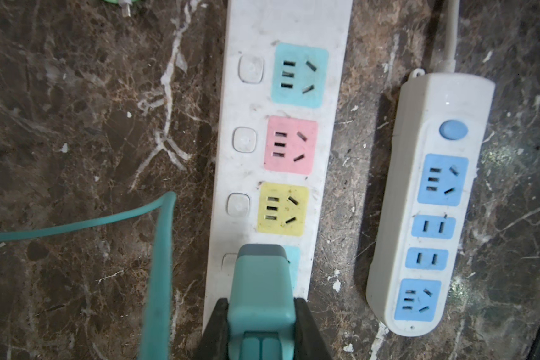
Question: If the teal plug is towed to the right on screen, is it being pulled toward the shorter power strip at <399, 196>?
Answer: yes

Question: Suppose someone at the camera is told the long white power strip at <287, 23> is leftward of the shorter power strip at <399, 196>. Were they told the truth?
Answer: yes

Question: If someone said the shorter power strip at <399, 196> is nearer the camera than the teal plug, would they be right or wrong?
Answer: wrong

